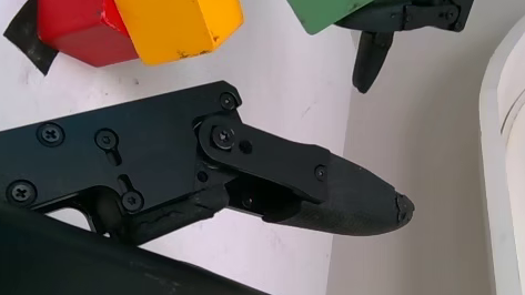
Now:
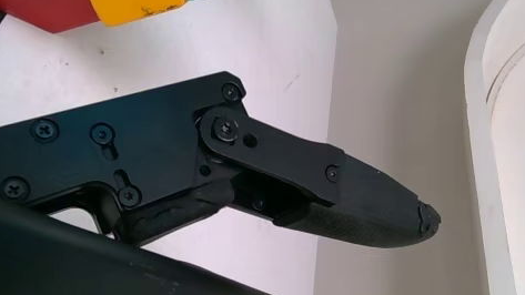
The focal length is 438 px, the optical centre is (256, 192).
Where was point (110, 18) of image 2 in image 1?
[148, 57]
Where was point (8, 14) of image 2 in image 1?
[60, 52]
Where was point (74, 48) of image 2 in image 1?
[114, 80]
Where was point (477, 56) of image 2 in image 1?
[493, 85]
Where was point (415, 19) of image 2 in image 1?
[434, 46]
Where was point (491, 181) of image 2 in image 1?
[502, 208]
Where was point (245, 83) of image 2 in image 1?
[266, 108]
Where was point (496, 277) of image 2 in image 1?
out of view
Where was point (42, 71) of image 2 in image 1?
[85, 100]
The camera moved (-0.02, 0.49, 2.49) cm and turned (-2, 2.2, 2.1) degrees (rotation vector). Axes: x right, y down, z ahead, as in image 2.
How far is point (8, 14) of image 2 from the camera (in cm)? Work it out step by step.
Same point in image 1: (60, 52)
Lens distortion: small
With the camera's turn undone = (60, 52) rotated by (2, -2.2, -2.1) degrees = (32, 40)
Parallax in y = 40 − 14 = 26 px
Pixels from centre = 40 − 192 = -152 px
Depth = (focal length × move down − pixels from centre × move ahead) / parallax = (438 × 0.49 − (-152) × 2.49) / 26 = (214.62 − (-378.48)) / 26 = 593.1 / 26 = 22.8 cm
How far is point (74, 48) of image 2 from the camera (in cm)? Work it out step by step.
Same point in image 1: (114, 80)
Lens distortion: small
With the camera's turn undone = (114, 80) rotated by (2, -2.2, -2.1) degrees = (89, 68)
Parallax in y = 68 − 48 = 20 px
Pixels from centre = 68 − 192 = -124 px
Depth = (focal length × move down − pixels from centre × move ahead) / parallax = (438 × 0.49 − (-124) × 2.49) / 20 = (214.62 − (-308.76)) / 20 = 523.38 / 20 = 26.2 cm
